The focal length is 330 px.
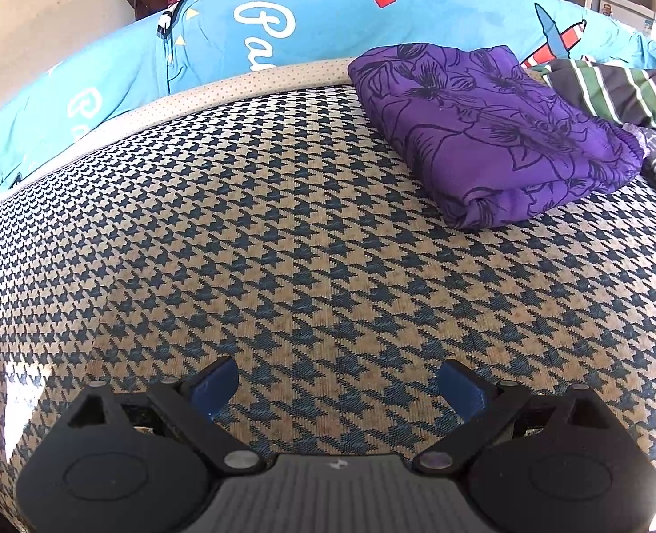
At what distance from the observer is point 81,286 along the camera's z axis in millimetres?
247

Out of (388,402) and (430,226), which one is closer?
(388,402)

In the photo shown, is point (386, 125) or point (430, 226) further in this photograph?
point (386, 125)

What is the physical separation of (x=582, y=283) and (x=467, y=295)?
94mm

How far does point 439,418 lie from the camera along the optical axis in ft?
0.491

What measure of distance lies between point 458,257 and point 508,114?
166 millimetres

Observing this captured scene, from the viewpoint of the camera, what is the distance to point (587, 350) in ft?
0.507

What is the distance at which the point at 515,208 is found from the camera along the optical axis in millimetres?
211

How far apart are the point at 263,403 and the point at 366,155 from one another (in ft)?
0.747

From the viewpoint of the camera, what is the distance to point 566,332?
6.52 inches

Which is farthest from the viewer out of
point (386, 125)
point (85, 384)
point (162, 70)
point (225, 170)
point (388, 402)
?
point (162, 70)

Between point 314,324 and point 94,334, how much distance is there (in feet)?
0.588

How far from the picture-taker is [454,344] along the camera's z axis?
17.5 cm

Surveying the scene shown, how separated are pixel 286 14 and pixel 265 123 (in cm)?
18.6

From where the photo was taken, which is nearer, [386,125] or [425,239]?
[425,239]

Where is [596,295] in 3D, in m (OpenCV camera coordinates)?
(0.188, 0.017, 0.176)

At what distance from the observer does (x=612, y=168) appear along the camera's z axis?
0.203 meters

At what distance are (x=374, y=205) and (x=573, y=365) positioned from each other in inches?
7.24

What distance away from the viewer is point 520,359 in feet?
0.530

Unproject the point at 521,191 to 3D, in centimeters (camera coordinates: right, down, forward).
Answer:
(14.0, -5.7, 20.8)

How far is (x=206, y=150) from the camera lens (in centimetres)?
33.3

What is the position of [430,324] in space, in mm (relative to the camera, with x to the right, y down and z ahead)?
(60, 34, 186)

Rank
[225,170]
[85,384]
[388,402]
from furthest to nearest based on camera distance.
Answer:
[225,170] → [85,384] → [388,402]
